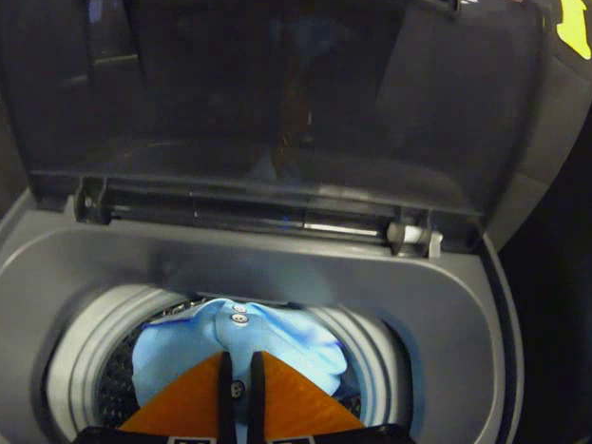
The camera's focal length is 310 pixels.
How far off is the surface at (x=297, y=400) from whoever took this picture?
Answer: approx. 95 millimeters
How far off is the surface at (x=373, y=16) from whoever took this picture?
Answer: approx. 123 millimeters
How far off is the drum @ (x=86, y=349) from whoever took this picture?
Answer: approx. 174 millimeters
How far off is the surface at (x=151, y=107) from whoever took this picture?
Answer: approx. 156 millimeters
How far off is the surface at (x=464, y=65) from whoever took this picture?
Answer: approx. 139 millimeters
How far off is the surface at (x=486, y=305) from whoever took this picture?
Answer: approx. 175 millimeters
